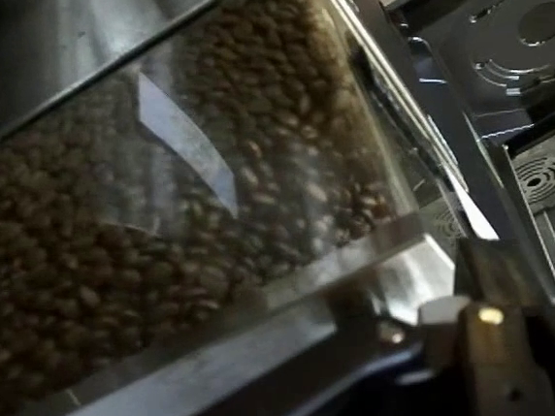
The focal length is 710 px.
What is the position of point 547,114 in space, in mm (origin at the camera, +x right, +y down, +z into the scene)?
(305, -106, 775)

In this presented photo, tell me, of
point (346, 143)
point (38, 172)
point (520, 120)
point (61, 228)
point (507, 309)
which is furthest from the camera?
point (520, 120)

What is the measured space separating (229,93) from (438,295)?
11.0cm

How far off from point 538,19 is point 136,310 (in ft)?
1.864

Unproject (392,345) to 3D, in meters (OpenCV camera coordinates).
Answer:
(0.019, 0.023, 0.116)

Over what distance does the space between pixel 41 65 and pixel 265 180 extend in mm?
156

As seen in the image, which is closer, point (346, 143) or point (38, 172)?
point (346, 143)

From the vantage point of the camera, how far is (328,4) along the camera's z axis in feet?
0.875

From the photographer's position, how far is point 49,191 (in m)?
0.291

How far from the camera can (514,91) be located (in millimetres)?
740

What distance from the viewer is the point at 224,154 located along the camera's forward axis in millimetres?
250

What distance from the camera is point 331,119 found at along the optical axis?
23.0 cm

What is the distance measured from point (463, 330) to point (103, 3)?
267mm

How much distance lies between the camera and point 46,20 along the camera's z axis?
35.6 cm

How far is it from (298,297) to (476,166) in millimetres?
393

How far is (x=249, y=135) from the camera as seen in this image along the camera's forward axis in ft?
0.809

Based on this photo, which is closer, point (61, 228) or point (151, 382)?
point (151, 382)

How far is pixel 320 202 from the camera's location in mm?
219

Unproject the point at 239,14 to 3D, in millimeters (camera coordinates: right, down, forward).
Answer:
(-14, -75, 279)

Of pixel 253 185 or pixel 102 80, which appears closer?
pixel 253 185

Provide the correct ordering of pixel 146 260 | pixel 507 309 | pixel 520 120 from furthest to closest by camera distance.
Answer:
pixel 520 120
pixel 146 260
pixel 507 309

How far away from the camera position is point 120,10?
325mm

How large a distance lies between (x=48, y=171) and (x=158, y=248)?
7.8 cm
